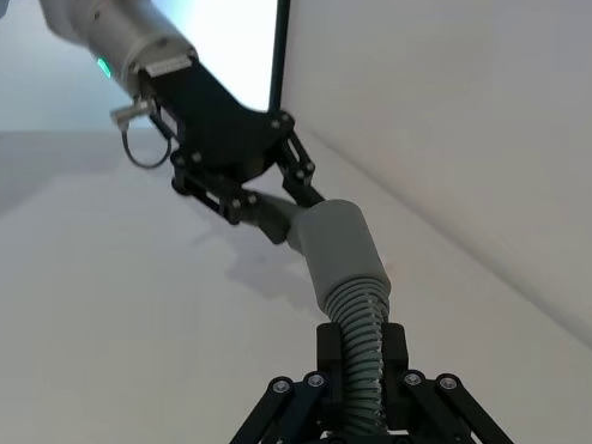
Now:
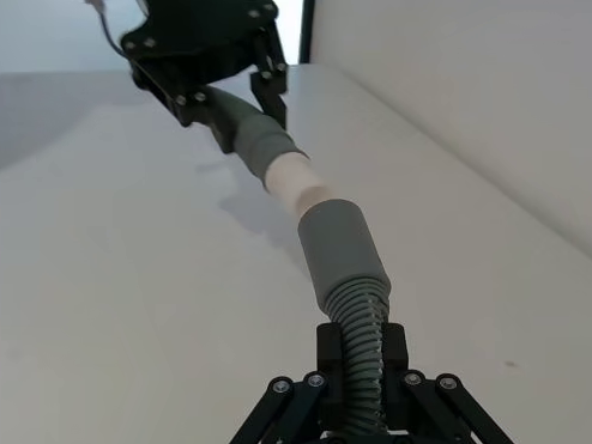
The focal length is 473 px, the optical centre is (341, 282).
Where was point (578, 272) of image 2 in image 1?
[541, 335]
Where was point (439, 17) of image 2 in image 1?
[404, 85]
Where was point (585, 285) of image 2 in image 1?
[548, 349]
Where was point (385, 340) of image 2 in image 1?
on the gripper
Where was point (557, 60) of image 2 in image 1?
[515, 132]
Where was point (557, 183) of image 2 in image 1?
[519, 246]
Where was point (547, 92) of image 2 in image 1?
[506, 161]
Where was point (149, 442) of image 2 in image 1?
out of view
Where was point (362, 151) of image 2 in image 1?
hidden
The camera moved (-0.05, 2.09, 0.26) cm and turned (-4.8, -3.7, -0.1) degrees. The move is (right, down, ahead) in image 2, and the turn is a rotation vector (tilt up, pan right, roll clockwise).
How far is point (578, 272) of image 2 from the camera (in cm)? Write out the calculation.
Match in image 1: (541, 335)
Lens distortion: small
With the camera's turn undone = (541, 335) rotated by (4.8, 3.7, 0.1) degrees = (577, 297)
Shift in y = 297 - 272 = 25 px
Pixels from centre = 297 - 282 = 15 px
Depth = (focal length * move down - pixels from centre * move ahead) / shift = (473 * 2.09 - 15 * 0.26) / 25 = (988.57 - 3.9) / 25 = 984.67 / 25 = 39.4 cm
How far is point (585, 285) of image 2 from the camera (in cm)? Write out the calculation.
Match in image 1: (548, 349)
Lens distortion: small
With the camera's turn undone = (548, 349) rotated by (4.8, 3.7, 0.1) degrees = (583, 311)
Shift in y = 311 - 285 = 26 px
Pixels from centre = 311 - 282 = 29 px
Depth = (focal length * move down - pixels from centre * move ahead) / shift = (473 * 2.09 - 29 * 0.26) / 26 = (988.57 - 7.54) / 26 = 981.03 / 26 = 37.7 cm
